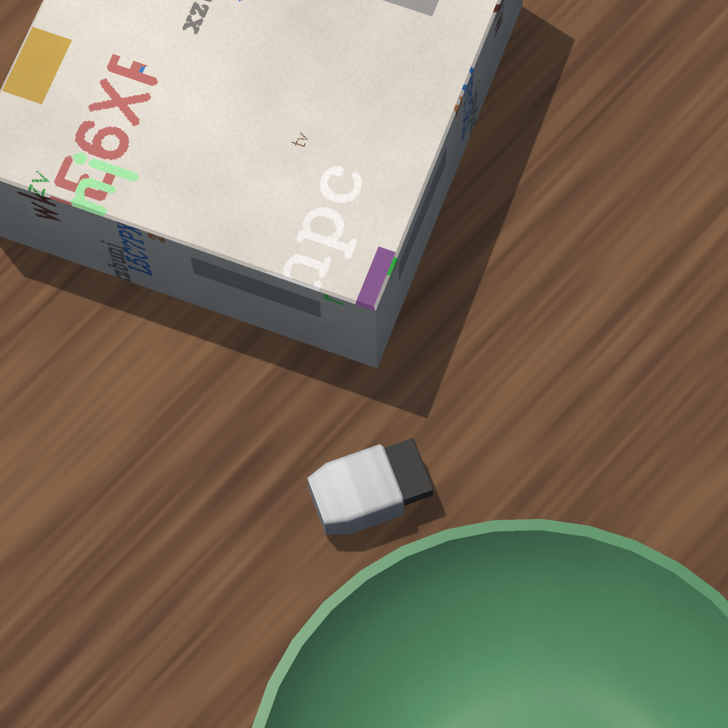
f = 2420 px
how far is the plug at x=368, y=487 from the spot at x=120, y=10 in real life Answer: 14.6cm.
Distance of the plug at x=368, y=487 from the lens? Answer: 64.0cm.
Can you tell how far the spot at x=525, y=549 is from the camera? Answer: 62.4cm.
Work out how far the spot at x=481, y=266 is from the spot at x=109, y=41. Answer: 12.0cm.
Less than 80cm between the lens and the spot at x=442, y=540? Return a boolean. Answer: True
Checking: how far is the spot at x=481, y=266 from my camera right now? Answer: 67.7cm.
